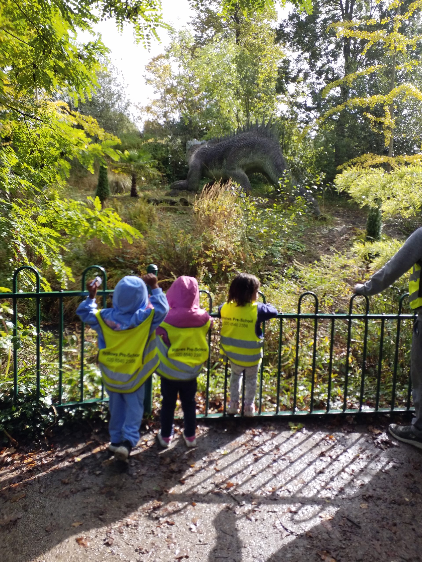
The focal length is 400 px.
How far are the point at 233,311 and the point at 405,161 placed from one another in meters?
6.79

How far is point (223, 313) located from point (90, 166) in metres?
1.84

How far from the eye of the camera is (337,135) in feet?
52.7

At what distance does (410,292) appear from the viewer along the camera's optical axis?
317 centimetres

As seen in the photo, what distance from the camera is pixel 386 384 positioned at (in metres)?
4.70

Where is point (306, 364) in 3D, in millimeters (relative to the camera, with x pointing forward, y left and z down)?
(4828, -1145, 1001)

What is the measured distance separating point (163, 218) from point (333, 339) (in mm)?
5759

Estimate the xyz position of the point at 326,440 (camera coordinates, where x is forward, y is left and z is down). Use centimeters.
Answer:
(340, -97, 134)

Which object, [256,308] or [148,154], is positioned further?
[148,154]

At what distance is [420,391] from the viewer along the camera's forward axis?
3135mm

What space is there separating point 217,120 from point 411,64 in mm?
11231

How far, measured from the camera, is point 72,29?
3.31 meters

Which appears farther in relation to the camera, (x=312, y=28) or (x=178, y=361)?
(x=312, y=28)

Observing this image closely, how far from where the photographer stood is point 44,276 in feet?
21.8

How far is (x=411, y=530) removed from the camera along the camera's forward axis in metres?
2.42

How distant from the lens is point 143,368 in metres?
2.85

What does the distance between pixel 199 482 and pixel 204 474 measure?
0.09 m

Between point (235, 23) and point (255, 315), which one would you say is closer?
point (255, 315)

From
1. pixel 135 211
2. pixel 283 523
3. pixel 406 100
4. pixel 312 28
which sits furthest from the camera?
pixel 312 28

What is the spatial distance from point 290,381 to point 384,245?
99.9 inches

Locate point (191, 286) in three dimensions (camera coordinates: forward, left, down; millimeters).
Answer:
(2924, 137, 39)

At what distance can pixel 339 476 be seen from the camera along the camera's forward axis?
2920 mm

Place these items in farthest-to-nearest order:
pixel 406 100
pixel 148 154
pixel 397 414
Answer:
1. pixel 148 154
2. pixel 406 100
3. pixel 397 414
